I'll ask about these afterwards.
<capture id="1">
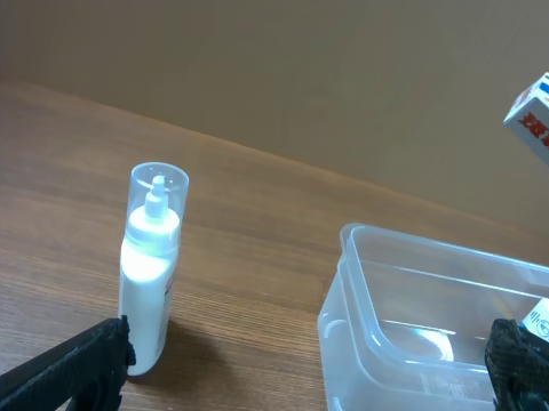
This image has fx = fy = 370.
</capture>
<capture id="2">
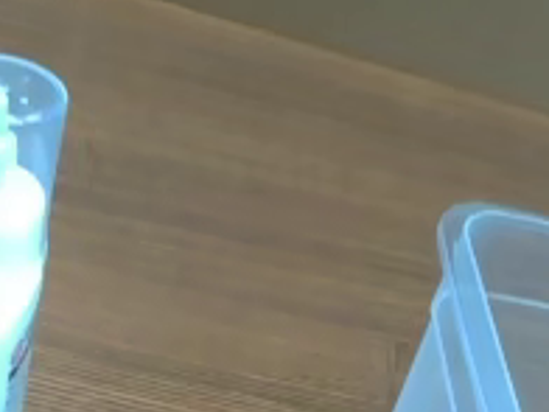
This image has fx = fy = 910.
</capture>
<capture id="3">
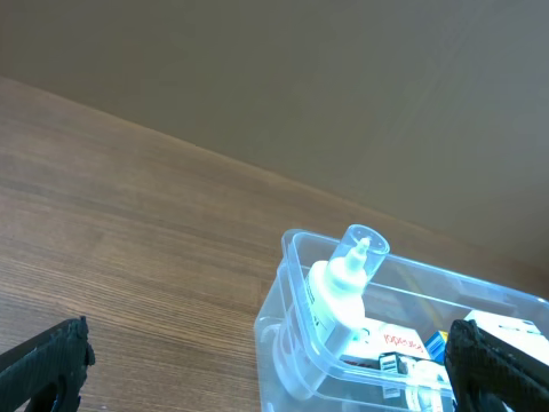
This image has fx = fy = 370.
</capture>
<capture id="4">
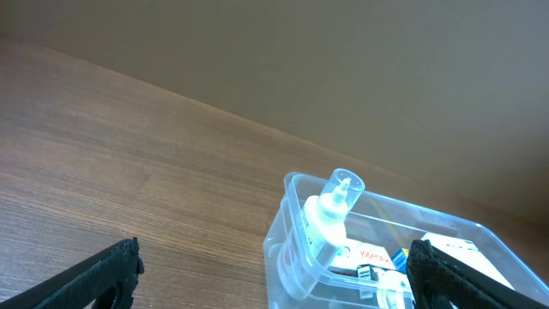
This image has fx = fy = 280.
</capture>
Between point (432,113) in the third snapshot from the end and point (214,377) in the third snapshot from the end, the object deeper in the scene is point (432,113) in the third snapshot from the end.
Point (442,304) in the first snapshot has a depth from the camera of 34.0 centimeters.
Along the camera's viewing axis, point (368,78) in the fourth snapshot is 57.2 centimeters out.
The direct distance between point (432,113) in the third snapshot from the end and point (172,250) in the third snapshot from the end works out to 24.7 centimeters.
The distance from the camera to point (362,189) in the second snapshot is 47.6 centimeters.
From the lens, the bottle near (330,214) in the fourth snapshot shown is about 24.1 centimeters away.
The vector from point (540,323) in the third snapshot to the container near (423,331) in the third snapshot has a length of 11.6 centimeters.
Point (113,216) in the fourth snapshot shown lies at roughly 28.2 centimeters from the camera.
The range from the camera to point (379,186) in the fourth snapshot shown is 60.1 centimeters.
